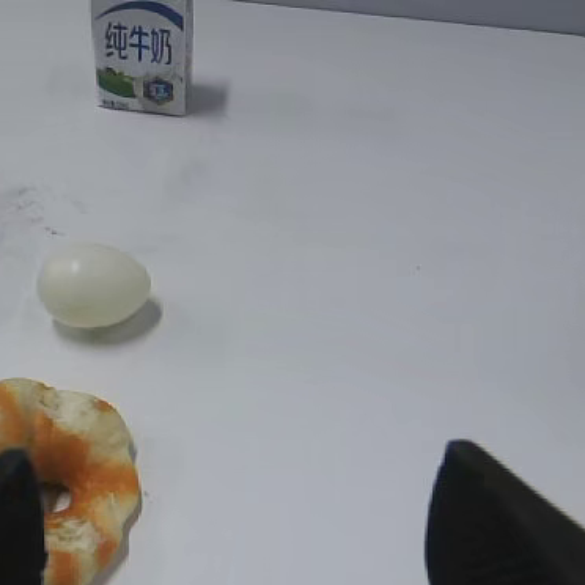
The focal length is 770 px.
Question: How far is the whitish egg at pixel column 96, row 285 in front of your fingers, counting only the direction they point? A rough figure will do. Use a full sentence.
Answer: The approach-axis offset between the TCP and the whitish egg at pixel column 96, row 285 is 27 centimeters.

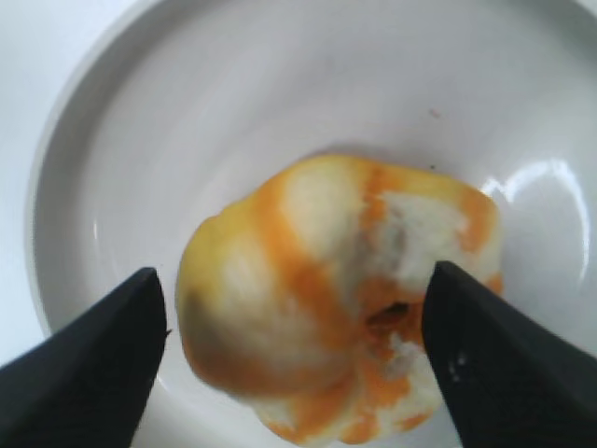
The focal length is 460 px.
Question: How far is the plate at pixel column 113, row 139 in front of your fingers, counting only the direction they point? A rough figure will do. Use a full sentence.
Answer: The approach-axis offset between the TCP and the plate at pixel column 113, row 139 is 5 centimeters.

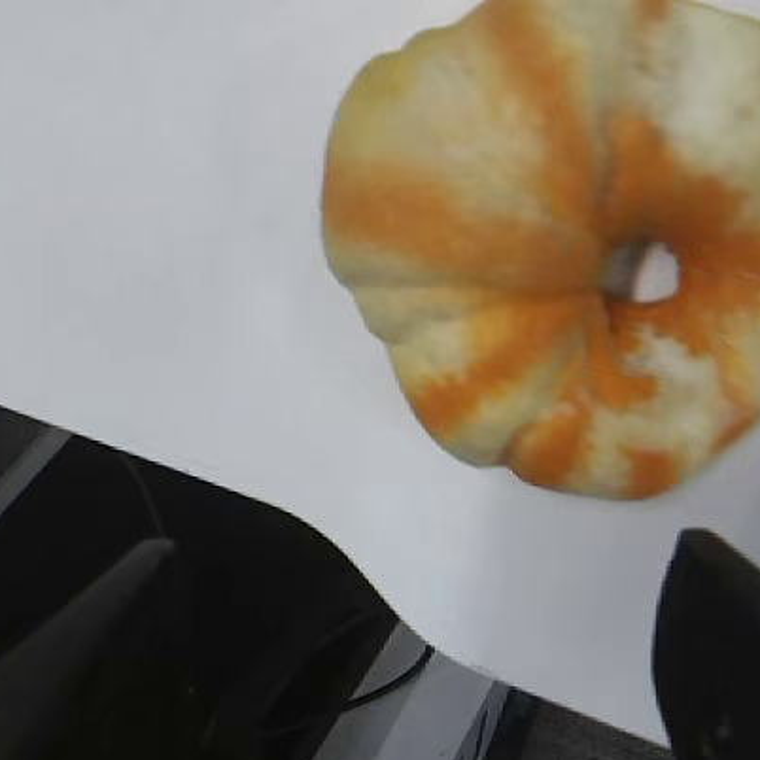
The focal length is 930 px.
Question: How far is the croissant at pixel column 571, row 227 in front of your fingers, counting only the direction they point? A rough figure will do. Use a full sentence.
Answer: The approach-axis offset between the TCP and the croissant at pixel column 571, row 227 is 6 centimeters.

